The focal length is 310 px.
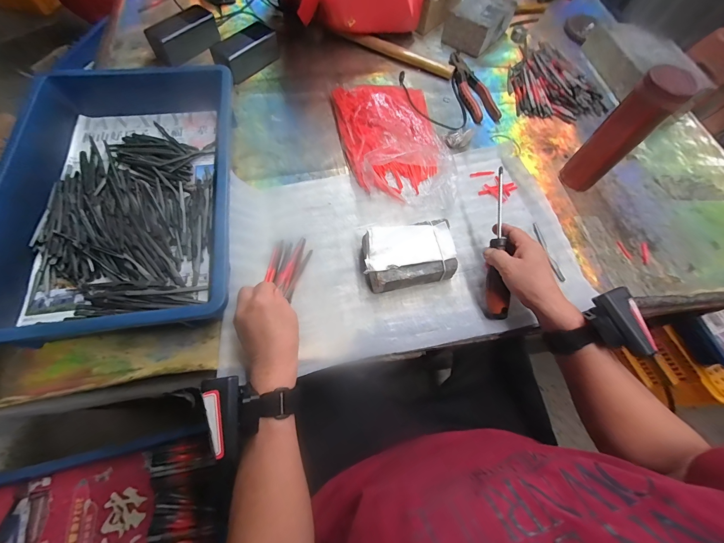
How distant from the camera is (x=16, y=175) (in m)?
0.421

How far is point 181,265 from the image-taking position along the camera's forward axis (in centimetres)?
42.9

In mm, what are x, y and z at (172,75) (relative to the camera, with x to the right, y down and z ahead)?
(-315, -325, 515)

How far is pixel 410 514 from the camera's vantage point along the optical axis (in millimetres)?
227

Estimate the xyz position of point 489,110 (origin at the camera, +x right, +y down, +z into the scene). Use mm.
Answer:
(255, -321, 619)

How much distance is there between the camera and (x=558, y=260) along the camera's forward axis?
1.575ft

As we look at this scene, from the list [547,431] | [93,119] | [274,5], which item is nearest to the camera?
[547,431]

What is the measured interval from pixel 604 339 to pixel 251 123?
60.9 centimetres

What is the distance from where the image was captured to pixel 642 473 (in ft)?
0.717

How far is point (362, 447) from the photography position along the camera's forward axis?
40.6cm

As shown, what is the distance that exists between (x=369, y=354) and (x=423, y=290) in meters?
0.123

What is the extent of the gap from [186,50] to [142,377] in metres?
0.624

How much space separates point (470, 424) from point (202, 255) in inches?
17.43

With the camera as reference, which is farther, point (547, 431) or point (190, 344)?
point (547, 431)

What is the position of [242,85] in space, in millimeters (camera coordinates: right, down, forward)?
(-227, -354, 589)

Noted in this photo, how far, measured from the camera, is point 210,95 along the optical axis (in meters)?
0.547

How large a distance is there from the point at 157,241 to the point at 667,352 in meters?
1.137

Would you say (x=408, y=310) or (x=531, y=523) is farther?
(x=408, y=310)

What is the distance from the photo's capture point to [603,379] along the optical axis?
325 mm

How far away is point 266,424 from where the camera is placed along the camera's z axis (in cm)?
28.6

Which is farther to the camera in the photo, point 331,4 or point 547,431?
point 331,4

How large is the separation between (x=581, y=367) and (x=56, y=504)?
778 millimetres

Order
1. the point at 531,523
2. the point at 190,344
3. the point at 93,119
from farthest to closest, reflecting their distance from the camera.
the point at 93,119, the point at 190,344, the point at 531,523
